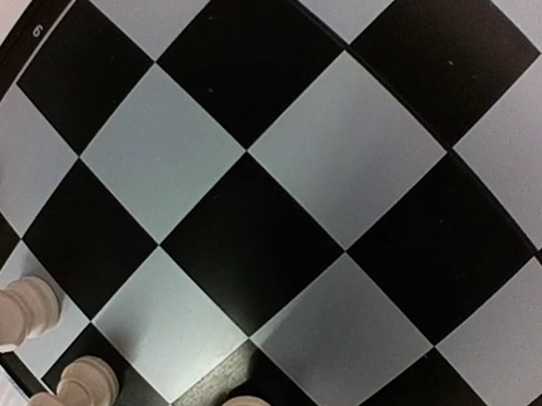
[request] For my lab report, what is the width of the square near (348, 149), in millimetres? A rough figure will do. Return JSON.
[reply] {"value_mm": 31}
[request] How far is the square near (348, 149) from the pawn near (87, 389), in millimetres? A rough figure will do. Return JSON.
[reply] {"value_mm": 89}
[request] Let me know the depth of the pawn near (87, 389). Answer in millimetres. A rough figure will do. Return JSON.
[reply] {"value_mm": 110}
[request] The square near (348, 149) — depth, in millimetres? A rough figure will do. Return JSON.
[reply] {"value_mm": 96}
